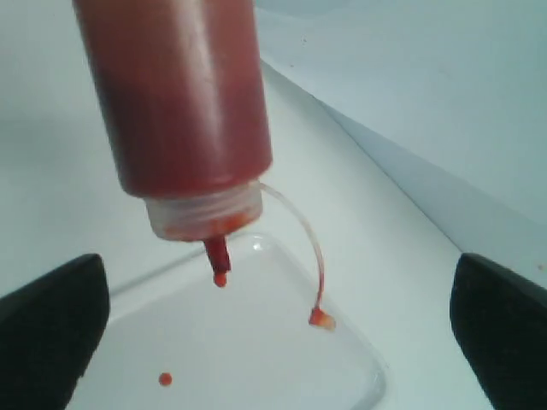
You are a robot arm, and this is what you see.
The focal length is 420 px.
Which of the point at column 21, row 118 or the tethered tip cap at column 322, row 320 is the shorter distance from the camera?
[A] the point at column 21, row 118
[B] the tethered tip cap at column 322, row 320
B
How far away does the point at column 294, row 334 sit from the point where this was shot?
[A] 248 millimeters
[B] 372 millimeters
B
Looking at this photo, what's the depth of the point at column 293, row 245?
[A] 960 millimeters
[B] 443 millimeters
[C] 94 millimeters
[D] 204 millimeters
B
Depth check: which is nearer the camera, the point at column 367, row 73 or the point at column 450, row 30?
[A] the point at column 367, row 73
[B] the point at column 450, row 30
B
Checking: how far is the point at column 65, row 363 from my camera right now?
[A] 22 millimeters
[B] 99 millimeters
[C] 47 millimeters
B
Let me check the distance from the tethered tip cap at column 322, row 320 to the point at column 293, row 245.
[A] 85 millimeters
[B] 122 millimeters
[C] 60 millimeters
A
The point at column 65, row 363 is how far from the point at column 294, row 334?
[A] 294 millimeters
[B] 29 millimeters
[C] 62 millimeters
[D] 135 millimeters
A
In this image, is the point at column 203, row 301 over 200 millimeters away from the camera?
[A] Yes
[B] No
A
